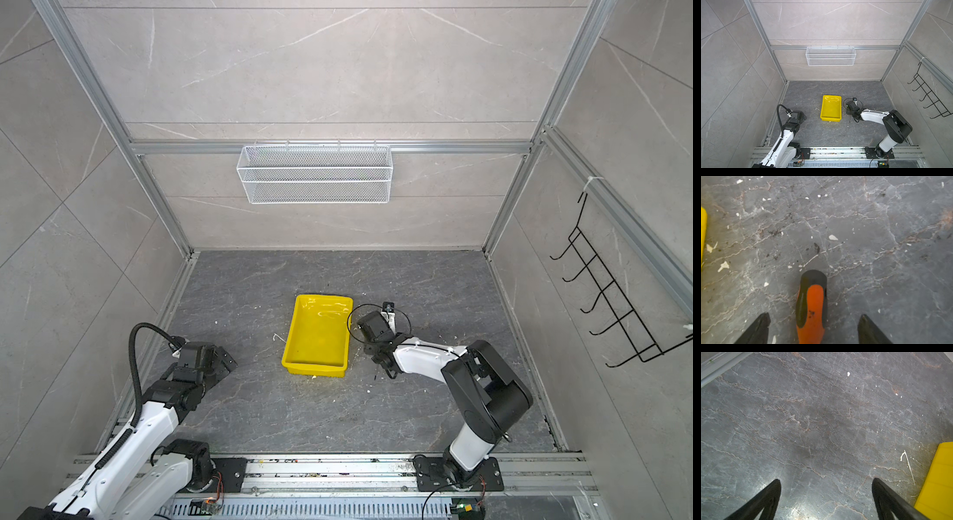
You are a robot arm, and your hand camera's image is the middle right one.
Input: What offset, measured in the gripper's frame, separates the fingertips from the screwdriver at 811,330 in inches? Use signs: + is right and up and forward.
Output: [-0.1, -0.6, 0.0]
